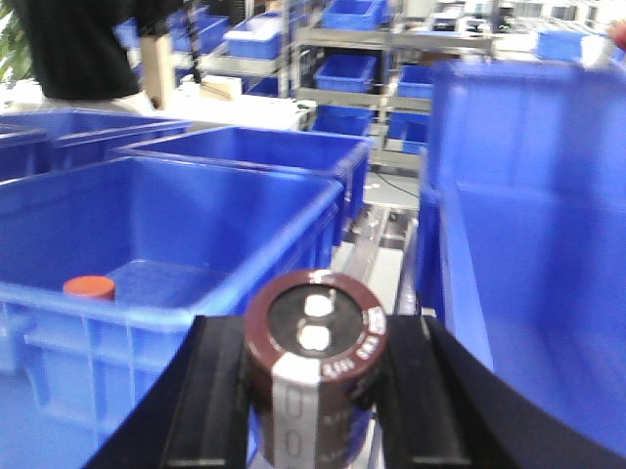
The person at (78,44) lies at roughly 1.523 metres from the camera.
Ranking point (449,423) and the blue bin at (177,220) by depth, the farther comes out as the blue bin at (177,220).
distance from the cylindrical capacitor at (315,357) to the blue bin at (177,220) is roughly 0.641 metres
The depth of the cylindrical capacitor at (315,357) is 0.091 metres.
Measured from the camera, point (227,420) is 0.079 metres away.
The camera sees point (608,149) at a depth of 0.561 metres.
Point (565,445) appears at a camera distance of 0.068 metres.
